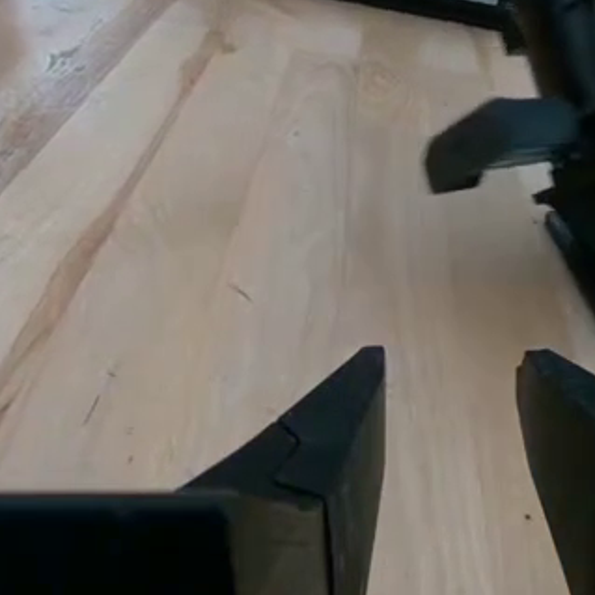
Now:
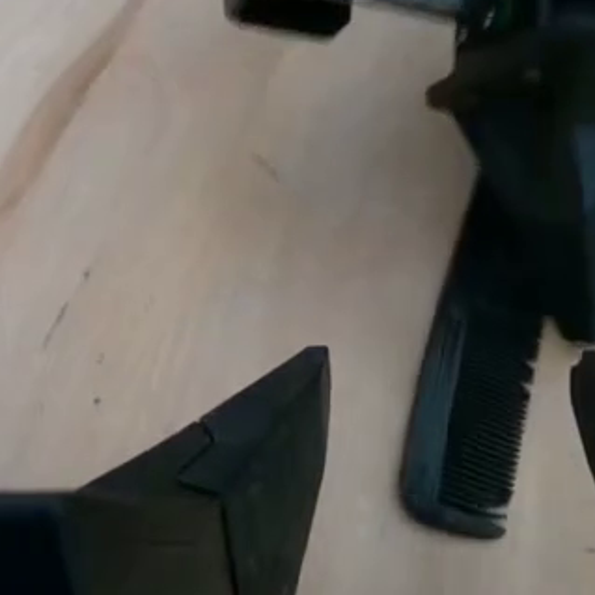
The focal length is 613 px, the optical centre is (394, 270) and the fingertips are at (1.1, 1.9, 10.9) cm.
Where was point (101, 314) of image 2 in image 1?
[127, 400]
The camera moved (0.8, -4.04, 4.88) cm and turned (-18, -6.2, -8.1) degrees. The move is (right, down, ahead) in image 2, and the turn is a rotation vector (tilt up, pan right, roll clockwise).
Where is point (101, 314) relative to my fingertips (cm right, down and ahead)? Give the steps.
In image 1: (127, 400)
Lens distortion: small
With the camera's turn undone = (127, 400) rotated by (18, 6.2, 8.1) degrees = (203, 172)
Disparity in y = 172 - 314 = -142 px
Pixels from centre = 172 - 270 = -98 px
Depth = (focal length * move down - pixels from centre * move ahead) / disparity = (613 * (-4.04) - (-98) * 4.88) / (-142) = (-2476.52 - (-478.24)) / (-142) = -1998.28 / (-142) = 14.1 cm
Right of the camera = (x - centre x) * depth / focal length = (101 - 394) * 14.1 / 613 = -6.7 cm
Down from the camera = (y - centre y) * depth / focal length = (314 - 270) * 14.1 / 613 = 1.0 cm
Offset = (right, down, depth) - fingertips = (-6.7, 1.0, 14.1) - (1.1, 1.9, 10.9) = (-7.8, -0.9, 3.2) cm
Between the fingers? no
